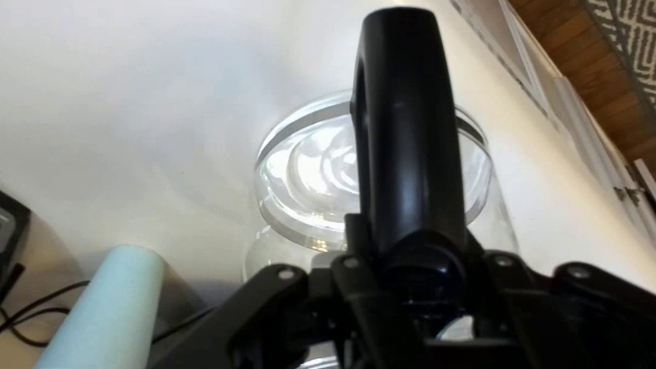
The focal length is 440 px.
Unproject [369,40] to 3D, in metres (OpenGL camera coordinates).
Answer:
(0.014, 0.050, -0.154)

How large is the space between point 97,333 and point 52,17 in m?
0.246

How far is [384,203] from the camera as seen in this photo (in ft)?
0.441

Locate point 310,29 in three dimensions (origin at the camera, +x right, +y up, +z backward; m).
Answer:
(-0.010, 0.088, -0.251)

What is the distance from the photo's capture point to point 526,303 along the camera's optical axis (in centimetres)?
10.0

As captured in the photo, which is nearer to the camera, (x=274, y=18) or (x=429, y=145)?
(x=429, y=145)

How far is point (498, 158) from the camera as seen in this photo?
31.5cm

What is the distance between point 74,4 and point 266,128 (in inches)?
5.20

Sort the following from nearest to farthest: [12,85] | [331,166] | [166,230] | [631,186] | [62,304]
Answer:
[331,166], [12,85], [166,230], [62,304], [631,186]

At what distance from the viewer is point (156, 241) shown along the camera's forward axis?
42.4 centimetres

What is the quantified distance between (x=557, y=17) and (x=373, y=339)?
50.88 inches

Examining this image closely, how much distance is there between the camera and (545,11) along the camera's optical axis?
1.138 metres

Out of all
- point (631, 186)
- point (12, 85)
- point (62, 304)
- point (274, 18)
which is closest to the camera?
point (274, 18)

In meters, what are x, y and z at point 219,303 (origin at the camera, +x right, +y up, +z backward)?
(-0.127, -0.139, -0.511)

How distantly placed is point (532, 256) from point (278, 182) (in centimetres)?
28.5

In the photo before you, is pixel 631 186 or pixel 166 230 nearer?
pixel 166 230

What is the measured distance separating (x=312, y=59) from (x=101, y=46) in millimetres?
129

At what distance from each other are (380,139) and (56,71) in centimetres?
24.8

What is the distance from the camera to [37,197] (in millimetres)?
386

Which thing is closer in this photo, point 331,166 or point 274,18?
point 331,166

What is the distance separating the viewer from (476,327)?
0.433 feet

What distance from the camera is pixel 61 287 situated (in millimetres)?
504

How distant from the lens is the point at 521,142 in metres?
0.306
